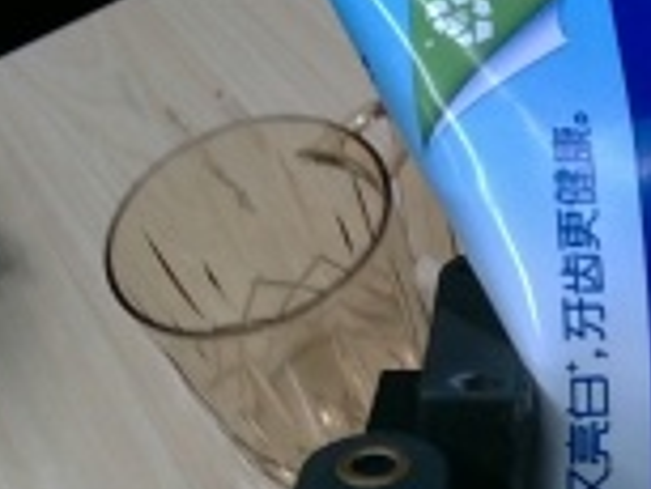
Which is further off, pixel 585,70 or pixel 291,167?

Pixel 291,167.

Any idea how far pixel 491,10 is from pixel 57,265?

Around 0.353m.

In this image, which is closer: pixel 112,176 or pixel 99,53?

Pixel 112,176.

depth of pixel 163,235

Around 0.275m.

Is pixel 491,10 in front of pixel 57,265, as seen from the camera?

Yep.

